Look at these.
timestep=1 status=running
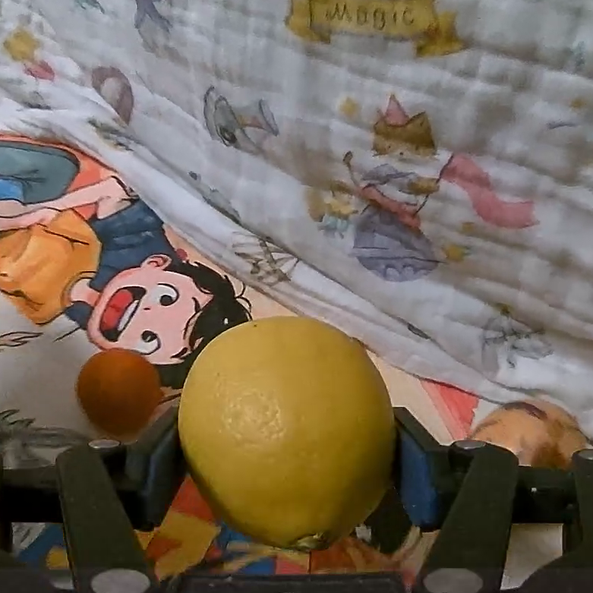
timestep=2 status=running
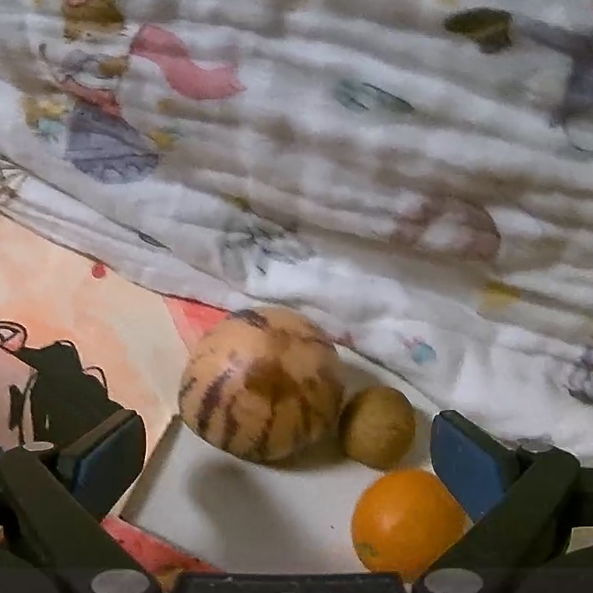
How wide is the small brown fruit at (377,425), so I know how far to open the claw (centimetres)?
It's about 2.6 cm across.
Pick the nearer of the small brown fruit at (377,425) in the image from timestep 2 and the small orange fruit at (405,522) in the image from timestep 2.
The small orange fruit is the nearer one.
